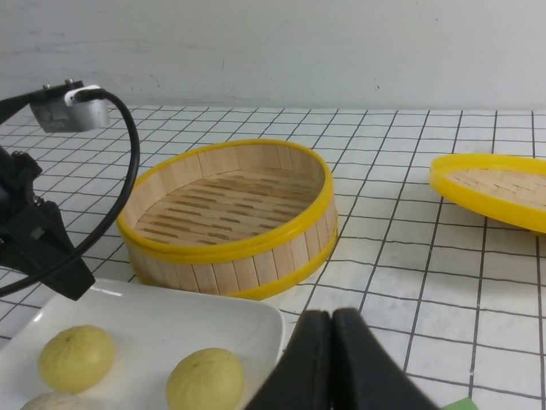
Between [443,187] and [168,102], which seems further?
[168,102]

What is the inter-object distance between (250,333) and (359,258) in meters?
0.144

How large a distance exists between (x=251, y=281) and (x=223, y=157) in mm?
194

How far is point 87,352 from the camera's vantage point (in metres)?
0.392

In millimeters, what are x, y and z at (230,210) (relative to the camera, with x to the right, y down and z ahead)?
(-47, 6, 575)

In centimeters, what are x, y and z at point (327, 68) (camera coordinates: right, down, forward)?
(8.9, -22.0, 83.3)

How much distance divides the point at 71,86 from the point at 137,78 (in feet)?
2.166

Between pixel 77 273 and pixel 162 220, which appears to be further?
pixel 162 220

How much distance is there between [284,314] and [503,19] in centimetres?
52.6

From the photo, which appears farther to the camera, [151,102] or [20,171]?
[151,102]

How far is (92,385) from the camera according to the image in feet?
1.333

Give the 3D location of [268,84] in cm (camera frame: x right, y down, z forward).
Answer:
(-0.8, -20.6, 88.9)

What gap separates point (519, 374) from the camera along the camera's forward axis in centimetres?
36.7

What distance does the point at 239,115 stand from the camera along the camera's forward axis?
0.890 m

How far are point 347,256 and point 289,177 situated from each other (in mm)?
129

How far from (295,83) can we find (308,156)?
1.096 feet

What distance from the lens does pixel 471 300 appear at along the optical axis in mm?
438

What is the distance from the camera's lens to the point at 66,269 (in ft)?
1.232

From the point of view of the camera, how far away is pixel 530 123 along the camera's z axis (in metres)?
0.710

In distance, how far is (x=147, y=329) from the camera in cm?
45.9

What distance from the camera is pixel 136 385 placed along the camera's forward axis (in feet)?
1.341

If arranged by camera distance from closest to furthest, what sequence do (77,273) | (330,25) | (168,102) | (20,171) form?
(20,171) → (77,273) → (330,25) → (168,102)

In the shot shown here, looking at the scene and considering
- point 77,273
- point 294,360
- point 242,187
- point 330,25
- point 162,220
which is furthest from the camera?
point 330,25
